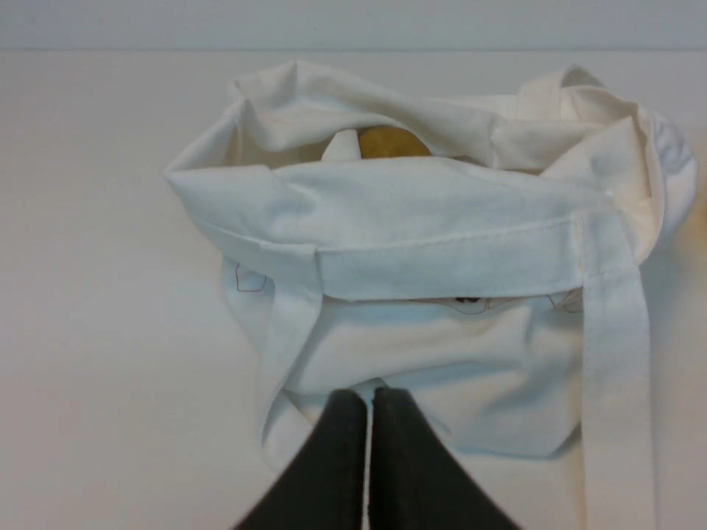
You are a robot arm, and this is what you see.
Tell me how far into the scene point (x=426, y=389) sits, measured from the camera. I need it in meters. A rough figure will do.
0.28 m
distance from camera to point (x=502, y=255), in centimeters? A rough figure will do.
26 cm
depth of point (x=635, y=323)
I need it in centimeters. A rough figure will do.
27 cm
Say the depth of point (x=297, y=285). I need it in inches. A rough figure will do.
11 in
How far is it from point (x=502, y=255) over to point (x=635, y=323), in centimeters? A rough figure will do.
6 cm
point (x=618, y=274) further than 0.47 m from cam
No
